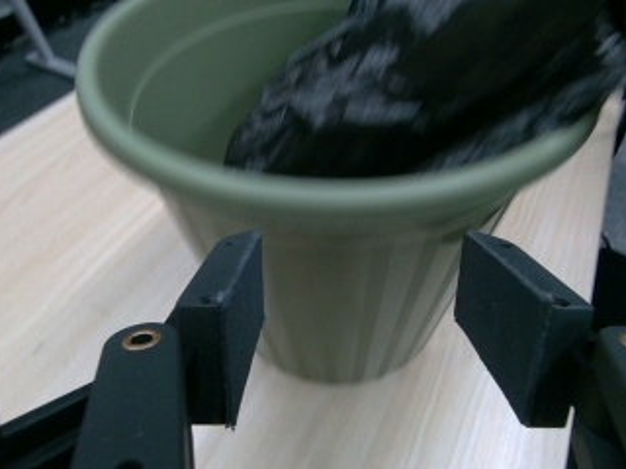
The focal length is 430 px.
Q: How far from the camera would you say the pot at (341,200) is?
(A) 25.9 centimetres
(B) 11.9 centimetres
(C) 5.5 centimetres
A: (B)
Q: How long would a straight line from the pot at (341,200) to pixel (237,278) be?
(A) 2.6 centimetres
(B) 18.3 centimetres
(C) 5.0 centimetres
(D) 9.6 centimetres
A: (C)
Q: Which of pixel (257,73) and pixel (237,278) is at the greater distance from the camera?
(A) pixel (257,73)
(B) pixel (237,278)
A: (A)
